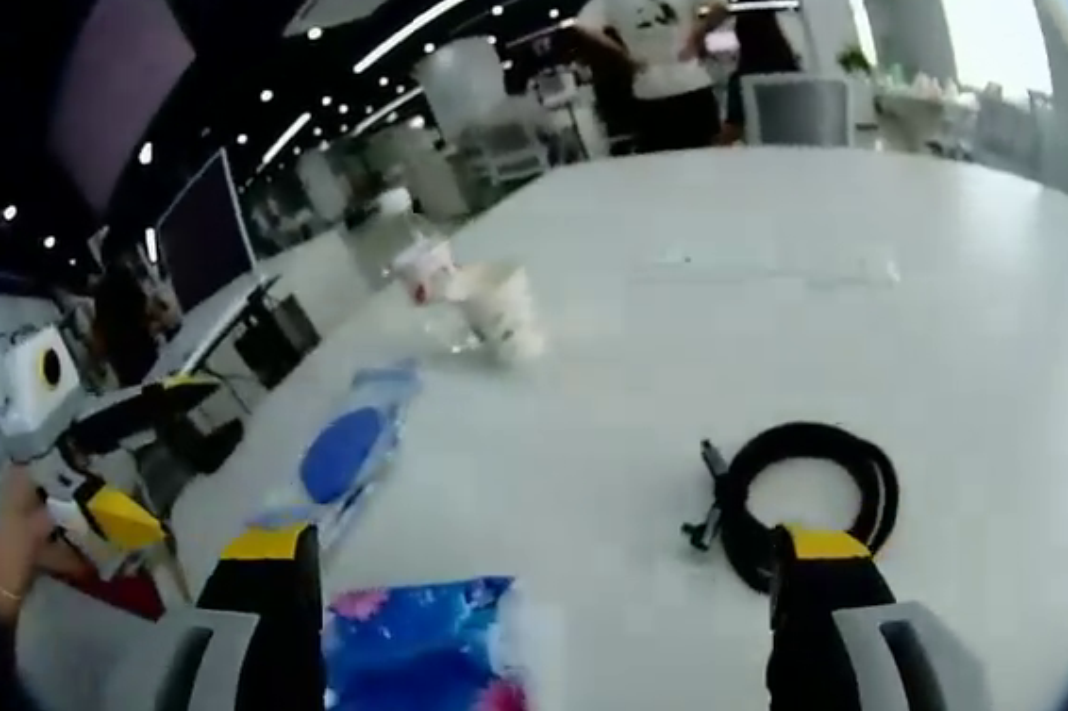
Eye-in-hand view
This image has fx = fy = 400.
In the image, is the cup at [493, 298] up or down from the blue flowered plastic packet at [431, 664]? up
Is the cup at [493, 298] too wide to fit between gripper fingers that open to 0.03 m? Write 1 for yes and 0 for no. 1
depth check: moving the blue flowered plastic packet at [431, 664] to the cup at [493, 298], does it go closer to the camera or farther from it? farther
